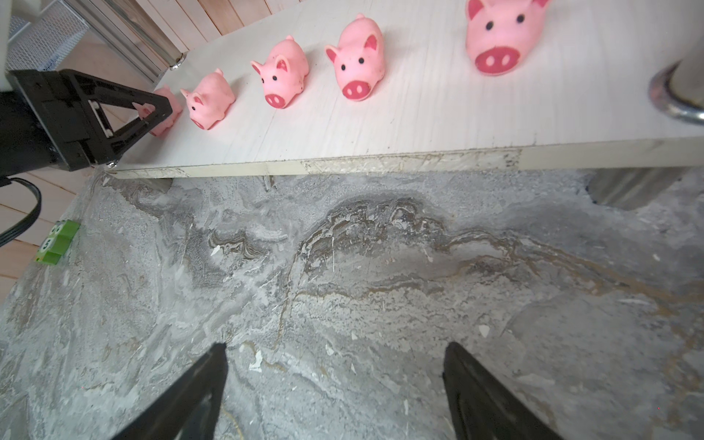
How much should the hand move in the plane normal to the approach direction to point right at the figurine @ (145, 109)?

left 193 mm, then up 68 mm

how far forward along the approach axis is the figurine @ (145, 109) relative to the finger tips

199 mm

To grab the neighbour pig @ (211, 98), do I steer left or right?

left

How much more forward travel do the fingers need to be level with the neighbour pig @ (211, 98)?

175 mm

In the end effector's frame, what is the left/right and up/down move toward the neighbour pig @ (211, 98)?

left 114 mm, then up 78 mm

